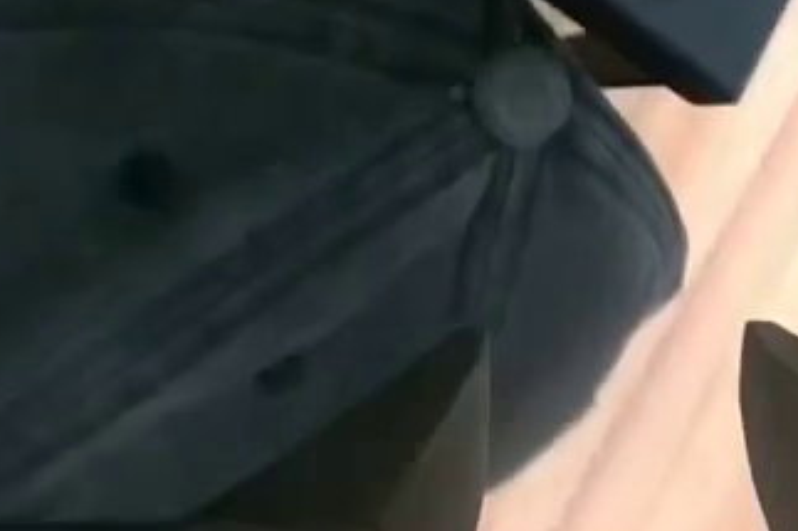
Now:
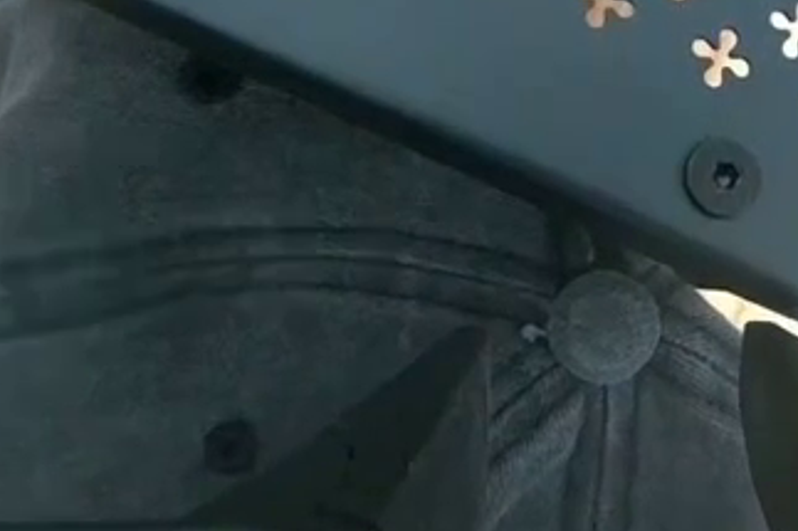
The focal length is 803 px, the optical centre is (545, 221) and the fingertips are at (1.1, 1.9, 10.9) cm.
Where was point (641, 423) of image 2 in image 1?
[539, 190]
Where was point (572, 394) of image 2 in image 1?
[485, 155]
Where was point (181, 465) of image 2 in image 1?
[91, 194]
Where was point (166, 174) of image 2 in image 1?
out of view
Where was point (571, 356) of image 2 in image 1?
[488, 120]
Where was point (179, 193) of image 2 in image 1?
out of view
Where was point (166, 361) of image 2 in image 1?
[87, 84]
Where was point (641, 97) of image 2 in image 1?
out of view
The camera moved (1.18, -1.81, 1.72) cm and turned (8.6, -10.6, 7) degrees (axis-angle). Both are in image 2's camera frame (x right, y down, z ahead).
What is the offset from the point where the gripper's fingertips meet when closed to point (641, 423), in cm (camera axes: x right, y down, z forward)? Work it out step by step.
Match in image 1: (539, 190)
Lens distortion: small
With the camera's turn undone = (539, 190) rotated by (-8.6, 10.6, -7) degrees = (693, 303)
Shift in y = 303 - 423 = -120 px
Pixels from centre = 303 - 221 = 82 px
Depth = (focal length * move down - pixels from centre * move ahead) / shift = (803 * (-1.81) - 82 * 1.72) / (-120) = (-1453.43 - 141.04) / (-120) = -1594.47 / (-120) = 13.3 cm
Right of the camera = (x - centre x) * depth / focal length = (641 - 545) * 13.3 / 803 = 1.6 cm
Down from the camera = (y - centre y) * depth / focal length = (423 - 221) * 13.3 / 803 = 3.3 cm
From the fingertips = (right, down, depth) - fingertips = (1.6, 3.3, 13.3) - (1.1, 1.9, 10.9) = (0.5, 1.4, 2.4) cm
Between the fingers? no
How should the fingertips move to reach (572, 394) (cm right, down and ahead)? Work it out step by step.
Match in image 1: (485, 155)
Lens distortion: small
With the camera's turn undone = (485, 155) rotated by (-8.6, 10.6, -7) degrees = (634, 274)
Shift in y = 274 - 394 = -120 px
Pixels from centre = 274 - 221 = 53 px
Depth = (focal length * move down - pixels from centre * move ahead) / shift = (803 * (-1.81) - 53 * 1.72) / (-120) = (-1453.43 - 91.16) / (-120) = -1544.59 / (-120) = 12.9 cm
Right of the camera = (x - centre x) * depth / focal length = (572 - 545) * 12.9 / 803 = 0.4 cm
Down from the camera = (y - centre y) * depth / focal length = (394 - 221) * 12.9 / 803 = 2.8 cm
From the fingertips = (right, down, depth) - fingertips = (0.4, 2.8, 12.9) - (1.1, 1.9, 10.9) = (-0.7, 0.9, 2.0) cm
Between the fingers? maybe
